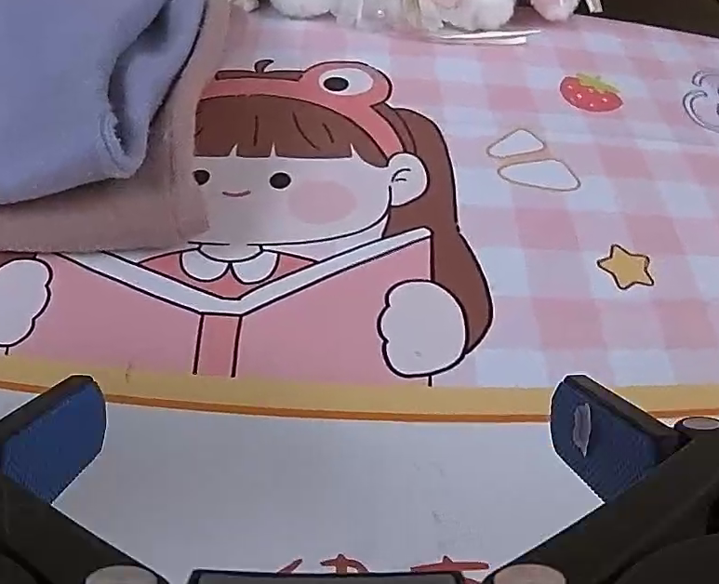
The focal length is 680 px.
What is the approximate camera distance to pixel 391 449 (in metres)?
0.222

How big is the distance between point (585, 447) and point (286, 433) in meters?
0.127

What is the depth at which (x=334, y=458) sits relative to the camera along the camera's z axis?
0.719 ft

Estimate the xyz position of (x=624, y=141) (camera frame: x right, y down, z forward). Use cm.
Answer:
(14.2, -7.7, 34.4)

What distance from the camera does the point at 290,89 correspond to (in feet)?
1.179

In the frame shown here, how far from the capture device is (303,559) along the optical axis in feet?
0.642

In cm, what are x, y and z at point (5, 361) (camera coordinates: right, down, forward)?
(-12.9, 2.8, 23.2)

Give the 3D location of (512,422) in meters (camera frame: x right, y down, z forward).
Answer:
(0.052, 0.045, 0.232)

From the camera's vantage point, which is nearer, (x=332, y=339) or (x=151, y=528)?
(x=151, y=528)

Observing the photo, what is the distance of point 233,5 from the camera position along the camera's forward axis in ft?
1.343

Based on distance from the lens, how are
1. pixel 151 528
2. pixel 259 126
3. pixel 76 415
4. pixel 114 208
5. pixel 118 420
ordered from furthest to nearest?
pixel 259 126
pixel 114 208
pixel 118 420
pixel 151 528
pixel 76 415

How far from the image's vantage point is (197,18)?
1.012 feet

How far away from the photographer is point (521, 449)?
22.4cm

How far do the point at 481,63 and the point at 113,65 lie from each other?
0.218 metres

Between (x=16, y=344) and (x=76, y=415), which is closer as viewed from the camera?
(x=76, y=415)

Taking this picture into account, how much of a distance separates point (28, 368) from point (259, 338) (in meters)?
0.086

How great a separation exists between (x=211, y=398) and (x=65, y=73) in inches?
5.78

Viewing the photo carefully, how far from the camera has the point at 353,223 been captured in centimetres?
29.2

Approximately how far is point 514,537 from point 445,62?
279 millimetres

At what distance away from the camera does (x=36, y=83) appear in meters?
0.260

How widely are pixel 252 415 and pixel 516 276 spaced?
0.119m

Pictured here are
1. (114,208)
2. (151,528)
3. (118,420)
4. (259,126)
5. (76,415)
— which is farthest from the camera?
(259,126)

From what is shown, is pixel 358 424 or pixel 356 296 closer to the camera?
pixel 358 424
